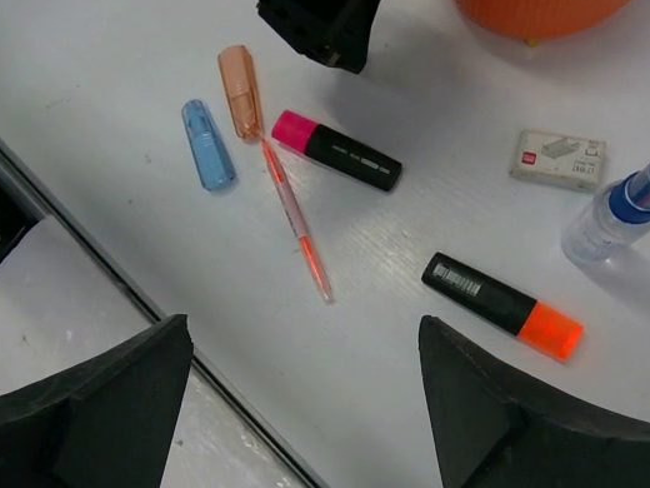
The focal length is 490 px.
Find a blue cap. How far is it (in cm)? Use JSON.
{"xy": [213, 160], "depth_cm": 39.6}
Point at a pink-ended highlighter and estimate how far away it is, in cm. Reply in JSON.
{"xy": [299, 133], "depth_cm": 37.6}
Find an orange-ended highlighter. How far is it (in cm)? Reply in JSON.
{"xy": [524, 317], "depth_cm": 31.1}
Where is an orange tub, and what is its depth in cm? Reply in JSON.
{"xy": [531, 4], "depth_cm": 30.5}
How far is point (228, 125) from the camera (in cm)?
41.2
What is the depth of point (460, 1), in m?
0.348
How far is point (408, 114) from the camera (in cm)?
37.4
